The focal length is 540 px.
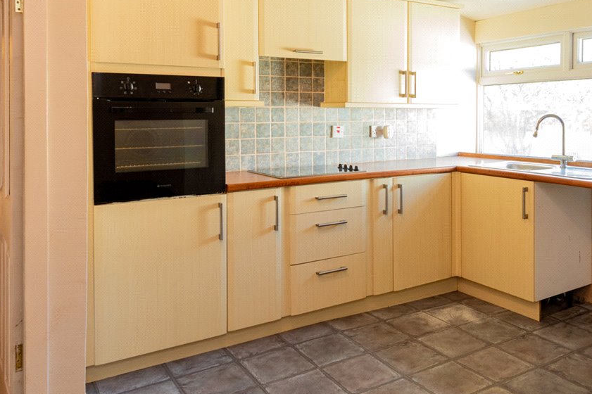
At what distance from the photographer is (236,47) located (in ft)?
9.95

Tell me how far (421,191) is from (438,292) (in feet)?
2.41

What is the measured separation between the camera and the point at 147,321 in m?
2.82

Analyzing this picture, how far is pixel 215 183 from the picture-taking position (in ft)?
9.42

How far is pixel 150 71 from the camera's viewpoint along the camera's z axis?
2.66 m

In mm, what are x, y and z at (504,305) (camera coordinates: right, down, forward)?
(1328, 690, 3358)

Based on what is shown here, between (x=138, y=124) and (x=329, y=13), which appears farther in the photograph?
(x=329, y=13)

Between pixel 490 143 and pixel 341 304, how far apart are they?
1.98 metres

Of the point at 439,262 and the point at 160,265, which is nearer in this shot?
the point at 160,265

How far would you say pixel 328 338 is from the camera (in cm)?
308

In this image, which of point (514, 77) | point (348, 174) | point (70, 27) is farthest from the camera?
point (514, 77)

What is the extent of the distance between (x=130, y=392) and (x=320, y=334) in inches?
38.7

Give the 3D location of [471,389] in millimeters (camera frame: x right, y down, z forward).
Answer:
(794, 853, 2427)

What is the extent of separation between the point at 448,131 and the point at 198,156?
2241 millimetres

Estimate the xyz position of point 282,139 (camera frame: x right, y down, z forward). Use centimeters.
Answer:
(-7, -38, 358)

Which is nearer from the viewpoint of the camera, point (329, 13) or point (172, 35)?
point (172, 35)

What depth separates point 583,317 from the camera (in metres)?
3.17

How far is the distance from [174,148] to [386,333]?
1.52m

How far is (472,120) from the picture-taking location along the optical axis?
171 inches

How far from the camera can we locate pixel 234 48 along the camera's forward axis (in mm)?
3026

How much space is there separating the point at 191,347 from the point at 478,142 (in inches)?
108

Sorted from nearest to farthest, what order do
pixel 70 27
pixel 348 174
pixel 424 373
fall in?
pixel 70 27
pixel 424 373
pixel 348 174

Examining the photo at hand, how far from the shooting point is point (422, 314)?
3.34m
